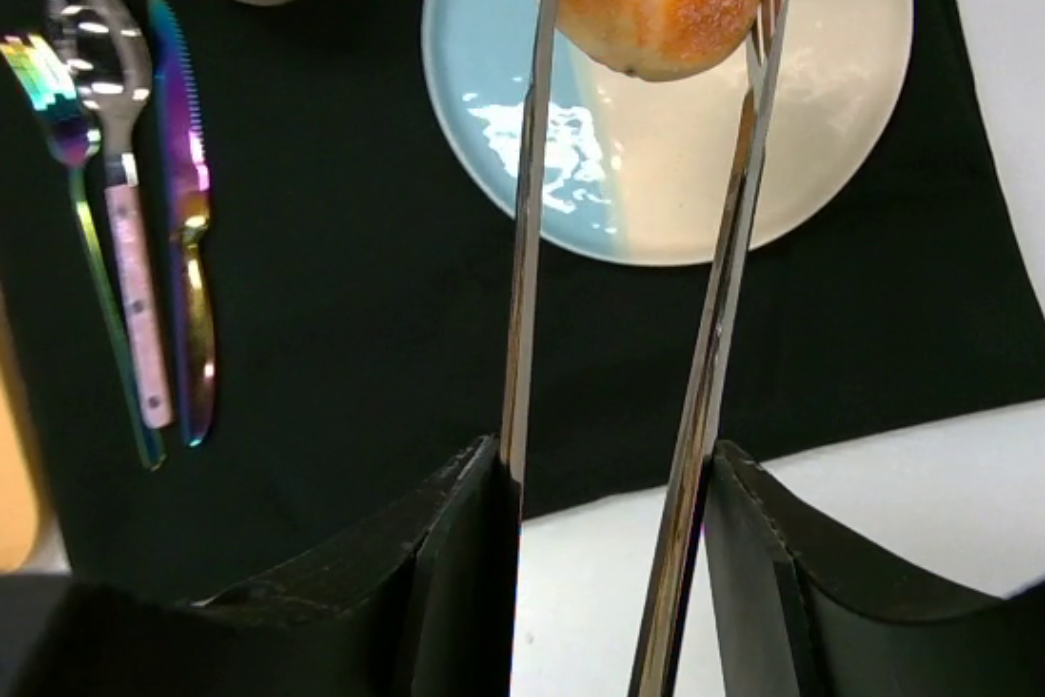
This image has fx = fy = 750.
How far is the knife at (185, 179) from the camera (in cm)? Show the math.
Real span ≈ 20.3 cm
Endpoints: (172, 12), (205, 435)
Span in the image = √((205 − 172)² + (435 − 12)²) = 424 px
Distance from the camera = focal length × real span ÷ span in the image = 750 × 20.3 ÷ 424 = 35.9 cm
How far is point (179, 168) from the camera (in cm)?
35.4
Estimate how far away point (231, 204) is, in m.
0.353
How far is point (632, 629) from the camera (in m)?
0.342
